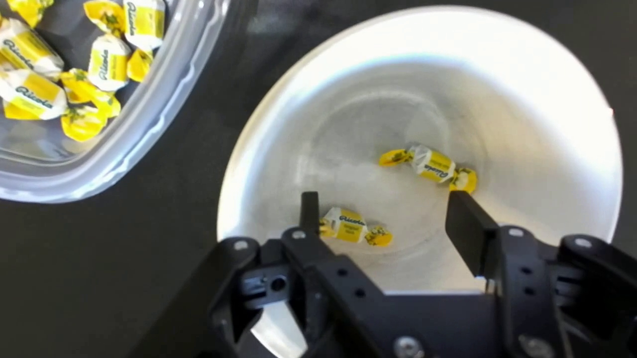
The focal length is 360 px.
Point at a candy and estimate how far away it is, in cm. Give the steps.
Position in the image: (25, 48)
Edges: (14, 66), (40, 38)
Apparent span = sqrt((40 - 14)^2 + (66 - 38)^2) = 38 px
Actual span: about 1.7 cm
Depth = focal length * actual span / apparent span = 360 * 1.7 / 38 = 16.1 cm
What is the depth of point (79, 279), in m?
0.216
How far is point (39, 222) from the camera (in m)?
0.203
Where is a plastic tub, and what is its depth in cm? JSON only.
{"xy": [56, 169], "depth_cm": 14.8}
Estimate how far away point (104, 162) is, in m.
0.143
